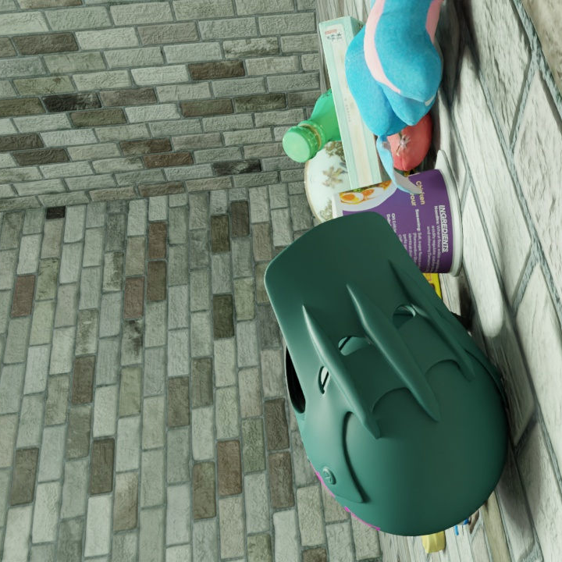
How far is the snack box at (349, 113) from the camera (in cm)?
85.4
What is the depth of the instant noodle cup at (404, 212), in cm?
76.4
